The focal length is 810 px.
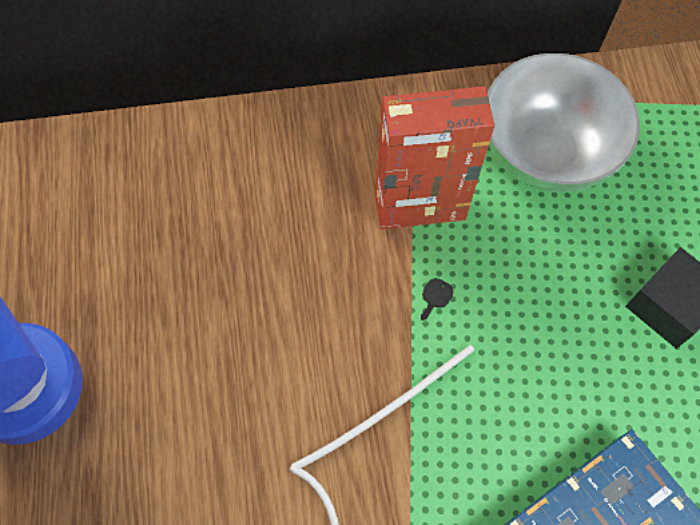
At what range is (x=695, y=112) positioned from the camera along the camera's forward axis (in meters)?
0.86

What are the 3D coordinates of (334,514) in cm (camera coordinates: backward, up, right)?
(-68.7, -21.4, -1.3)

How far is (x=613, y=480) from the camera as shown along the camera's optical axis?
2.188 ft

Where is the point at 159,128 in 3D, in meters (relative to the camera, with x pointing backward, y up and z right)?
(-0.845, 0.140, -0.199)

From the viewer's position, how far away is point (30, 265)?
78.3 centimetres

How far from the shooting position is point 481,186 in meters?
0.82

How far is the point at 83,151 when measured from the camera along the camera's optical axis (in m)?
0.83

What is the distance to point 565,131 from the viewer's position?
84.2 centimetres

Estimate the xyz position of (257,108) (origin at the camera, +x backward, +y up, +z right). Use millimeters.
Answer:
(-856, 163, -98)

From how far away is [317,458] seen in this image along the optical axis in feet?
2.32

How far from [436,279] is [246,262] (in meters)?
0.18

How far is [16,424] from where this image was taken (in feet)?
2.25

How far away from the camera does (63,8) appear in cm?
99.2
